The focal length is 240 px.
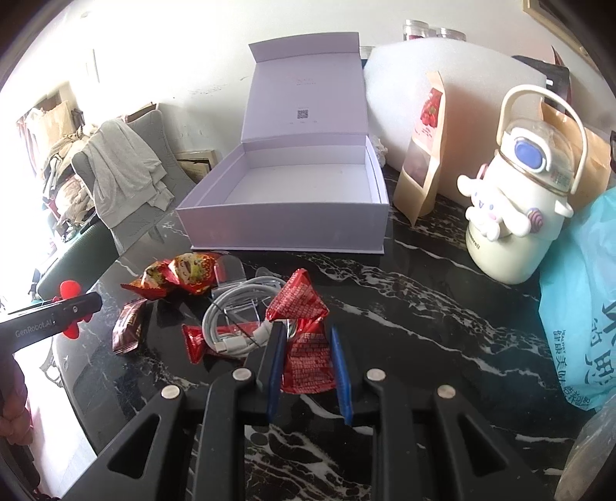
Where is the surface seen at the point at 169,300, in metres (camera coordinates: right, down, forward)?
(-0.144, 0.036, 0.217)

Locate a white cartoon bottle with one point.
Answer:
(512,216)

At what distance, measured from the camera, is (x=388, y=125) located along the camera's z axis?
12.73 inches

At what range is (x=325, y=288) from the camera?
21.3cm

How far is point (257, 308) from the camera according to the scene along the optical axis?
0.668 ft

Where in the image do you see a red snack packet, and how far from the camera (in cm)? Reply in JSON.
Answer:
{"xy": [306, 355], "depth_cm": 10.7}

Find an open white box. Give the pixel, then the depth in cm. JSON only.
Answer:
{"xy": [285, 227], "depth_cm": 22.9}

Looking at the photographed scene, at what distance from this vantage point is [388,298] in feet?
0.65

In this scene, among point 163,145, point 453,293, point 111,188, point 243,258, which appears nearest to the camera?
point 453,293

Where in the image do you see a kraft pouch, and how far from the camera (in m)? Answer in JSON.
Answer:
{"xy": [424, 166], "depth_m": 0.212}

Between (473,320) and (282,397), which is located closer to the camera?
(282,397)

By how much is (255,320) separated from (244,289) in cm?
3.2

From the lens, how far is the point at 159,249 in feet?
0.91

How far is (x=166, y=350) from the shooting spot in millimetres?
177

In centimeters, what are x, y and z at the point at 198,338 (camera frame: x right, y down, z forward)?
(-8.5, 5.6, 16.5)

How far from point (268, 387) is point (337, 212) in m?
0.17

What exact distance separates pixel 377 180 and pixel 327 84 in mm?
251

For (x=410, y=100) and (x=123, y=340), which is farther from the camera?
(x=410, y=100)

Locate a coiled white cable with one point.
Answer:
[231,324]

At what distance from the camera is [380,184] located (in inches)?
9.19

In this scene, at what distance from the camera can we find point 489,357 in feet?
0.47

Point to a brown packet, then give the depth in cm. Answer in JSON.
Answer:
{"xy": [129, 328], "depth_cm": 17.7}

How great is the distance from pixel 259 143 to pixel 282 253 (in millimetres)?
244
